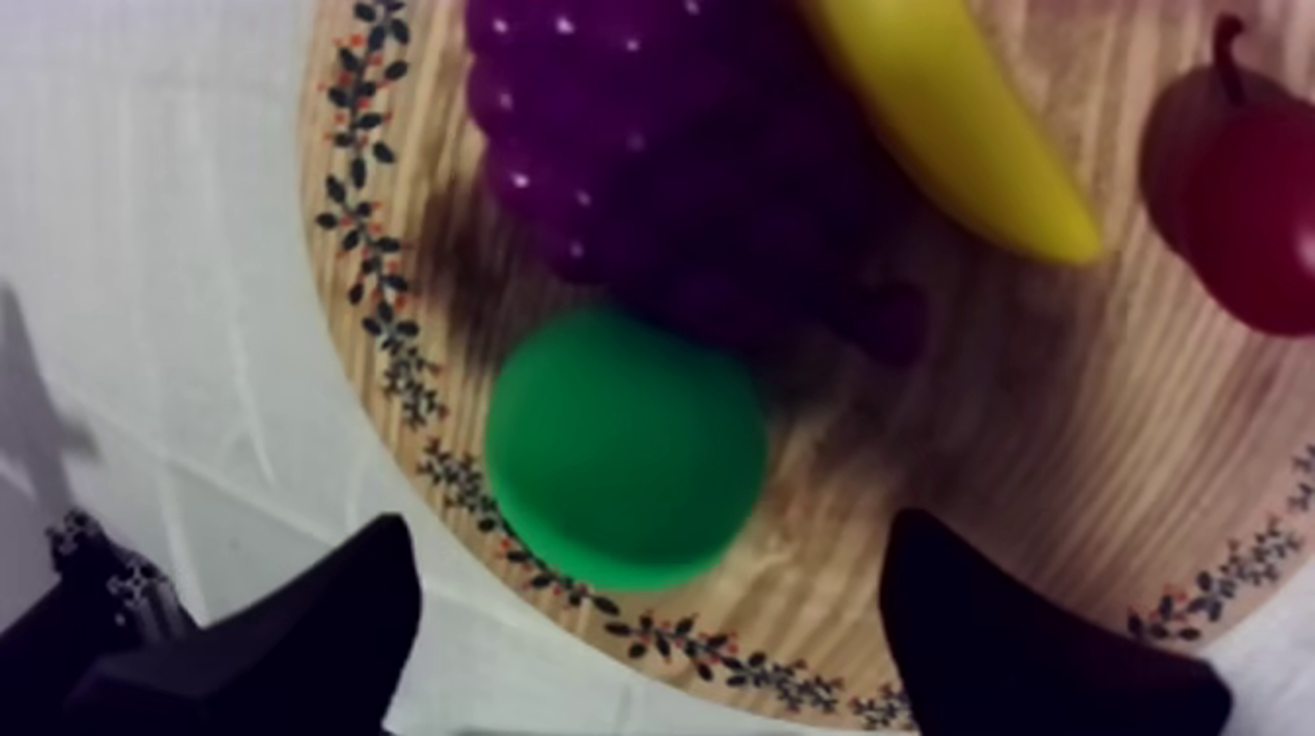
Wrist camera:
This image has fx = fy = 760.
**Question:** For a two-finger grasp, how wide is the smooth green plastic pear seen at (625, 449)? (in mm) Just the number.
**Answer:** 61

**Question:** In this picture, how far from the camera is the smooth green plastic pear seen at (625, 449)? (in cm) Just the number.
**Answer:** 15.1

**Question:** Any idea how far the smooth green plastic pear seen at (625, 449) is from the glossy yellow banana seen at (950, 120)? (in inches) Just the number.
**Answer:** 3.5

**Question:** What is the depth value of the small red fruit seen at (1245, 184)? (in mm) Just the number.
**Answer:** 107

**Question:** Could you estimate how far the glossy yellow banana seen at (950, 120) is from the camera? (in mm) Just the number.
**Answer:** 122

